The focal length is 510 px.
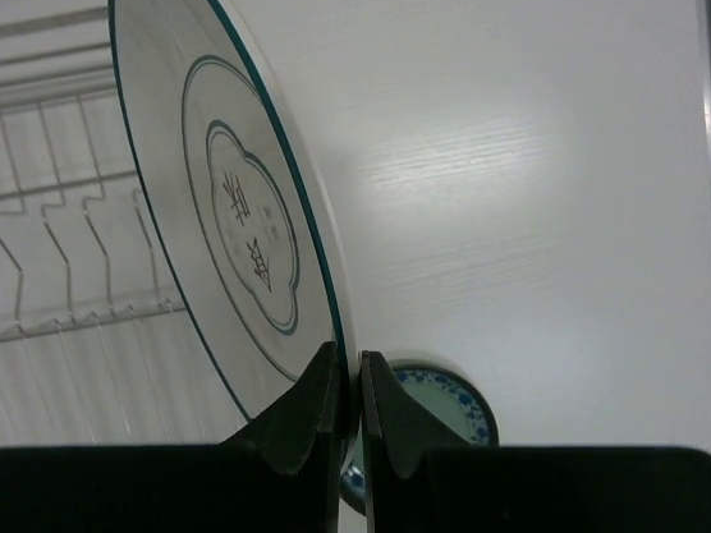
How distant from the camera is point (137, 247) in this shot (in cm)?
40.7

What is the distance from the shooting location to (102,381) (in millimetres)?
424

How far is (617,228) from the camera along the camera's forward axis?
0.415 m

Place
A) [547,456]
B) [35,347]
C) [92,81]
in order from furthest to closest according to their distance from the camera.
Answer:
[35,347] → [92,81] → [547,456]

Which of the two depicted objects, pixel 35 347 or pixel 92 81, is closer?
pixel 92 81

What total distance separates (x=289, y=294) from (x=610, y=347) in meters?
0.353

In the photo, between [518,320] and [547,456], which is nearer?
[547,456]

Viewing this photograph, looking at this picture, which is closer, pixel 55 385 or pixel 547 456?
pixel 547 456

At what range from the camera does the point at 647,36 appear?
394mm

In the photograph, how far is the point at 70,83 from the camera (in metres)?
0.387

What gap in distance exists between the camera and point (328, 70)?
0.391m

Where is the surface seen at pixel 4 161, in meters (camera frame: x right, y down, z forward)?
(-0.276, -0.082, 0.395)

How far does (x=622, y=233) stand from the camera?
0.416 meters

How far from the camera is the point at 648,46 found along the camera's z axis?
395 mm

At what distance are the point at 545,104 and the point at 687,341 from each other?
9.51 inches

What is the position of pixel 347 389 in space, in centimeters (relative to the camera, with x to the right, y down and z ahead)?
(-0.2, 3.1, 12.6)

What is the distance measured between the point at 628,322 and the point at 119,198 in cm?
43.6

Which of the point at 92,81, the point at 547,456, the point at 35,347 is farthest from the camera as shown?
the point at 35,347

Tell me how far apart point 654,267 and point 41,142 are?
508mm

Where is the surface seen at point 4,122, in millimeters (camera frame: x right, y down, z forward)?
(-272, -112, 390)

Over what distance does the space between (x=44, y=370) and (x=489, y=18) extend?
46.2cm

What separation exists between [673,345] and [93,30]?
0.538 m

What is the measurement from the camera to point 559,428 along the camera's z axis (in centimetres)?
44.1
